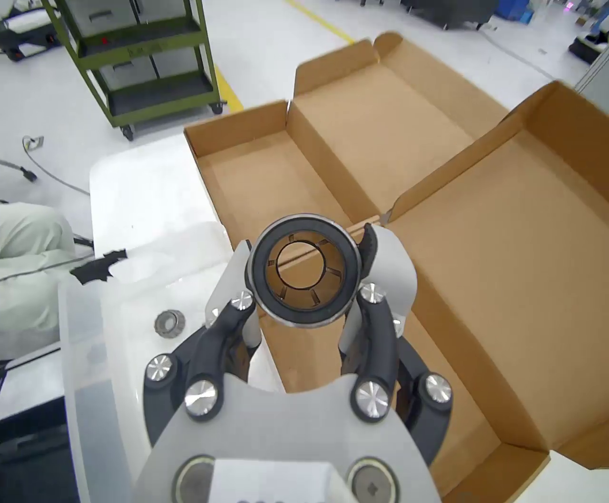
### Depth-wise, which is further back, point (x=137, y=375) or point (x=540, y=267)?
Point (x=137, y=375).

### Depth-wise, which is further back, point (x=219, y=27) or point (x=476, y=292)?
Point (x=219, y=27).

### Depth-wise, which is further back, point (x=63, y=272) or point (x=242, y=177)?
Point (x=63, y=272).

### Camera-to-point (x=210, y=276) range? Report lengths in millimeters. A rough figure will do.
About 348 mm.

### What's the distance between point (x=242, y=177) and point (x=210, y=276)? Report lengths in millimeters. A rough figure will do.
About 196 mm.

### Please estimate how far point (x=137, y=375) lies from point (x=540, y=267). Report lengths in millimeters. A rough figure will do.
About 494 mm.

### distance point (x=219, y=27) and point (x=63, y=272)
Report lengths in millimeters. A rough figure will do.
About 2633 mm.

